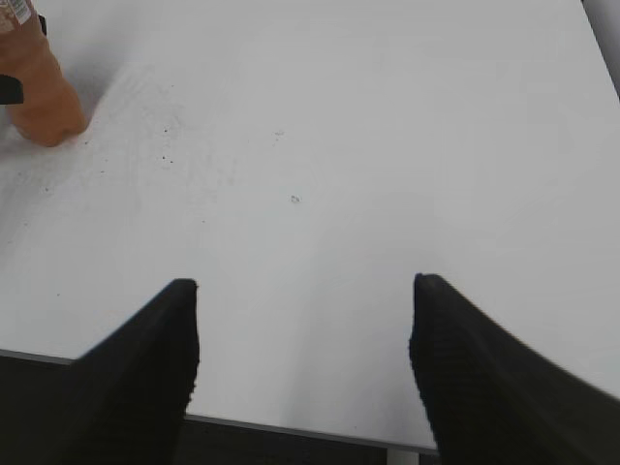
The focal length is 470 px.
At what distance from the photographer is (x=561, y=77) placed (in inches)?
20.50

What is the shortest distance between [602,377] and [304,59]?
409 millimetres

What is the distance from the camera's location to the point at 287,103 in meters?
0.49

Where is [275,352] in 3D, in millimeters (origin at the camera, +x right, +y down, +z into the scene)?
(-26, 97, 335)

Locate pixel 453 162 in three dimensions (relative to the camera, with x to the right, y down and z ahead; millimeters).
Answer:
(132, -49, 445)

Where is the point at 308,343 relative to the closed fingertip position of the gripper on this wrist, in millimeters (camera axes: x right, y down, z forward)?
(-2, 66, 218)

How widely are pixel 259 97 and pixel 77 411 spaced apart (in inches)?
17.93

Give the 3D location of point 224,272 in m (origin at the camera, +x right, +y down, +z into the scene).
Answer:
(-0.069, 0.045, 0.371)

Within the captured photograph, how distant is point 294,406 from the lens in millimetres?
314

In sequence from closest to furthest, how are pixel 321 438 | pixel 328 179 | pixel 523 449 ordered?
pixel 523 449 < pixel 321 438 < pixel 328 179

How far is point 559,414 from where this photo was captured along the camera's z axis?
6.5cm

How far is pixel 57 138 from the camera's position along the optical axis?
449 mm

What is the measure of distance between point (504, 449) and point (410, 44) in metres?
0.54

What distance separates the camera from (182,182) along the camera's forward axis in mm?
426

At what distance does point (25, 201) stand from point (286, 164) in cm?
22.7

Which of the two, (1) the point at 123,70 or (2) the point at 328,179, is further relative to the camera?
(1) the point at 123,70

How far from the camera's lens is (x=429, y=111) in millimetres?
485

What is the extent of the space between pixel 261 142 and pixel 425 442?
28.9 cm

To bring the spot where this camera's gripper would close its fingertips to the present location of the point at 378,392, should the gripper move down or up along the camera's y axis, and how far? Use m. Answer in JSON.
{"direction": "down", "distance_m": 0.094}

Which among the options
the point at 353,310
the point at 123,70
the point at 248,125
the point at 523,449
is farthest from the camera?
the point at 123,70

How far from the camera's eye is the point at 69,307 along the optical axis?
35.3 centimetres

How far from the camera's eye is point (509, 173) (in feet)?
1.43

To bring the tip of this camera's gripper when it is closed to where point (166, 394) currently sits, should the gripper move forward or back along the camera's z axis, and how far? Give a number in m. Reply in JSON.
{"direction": "back", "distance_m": 0.026}

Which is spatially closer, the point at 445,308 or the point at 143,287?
the point at 445,308

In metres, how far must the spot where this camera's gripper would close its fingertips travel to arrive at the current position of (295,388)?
0.22

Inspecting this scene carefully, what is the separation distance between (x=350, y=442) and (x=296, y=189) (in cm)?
20.8

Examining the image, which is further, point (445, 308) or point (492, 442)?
point (445, 308)
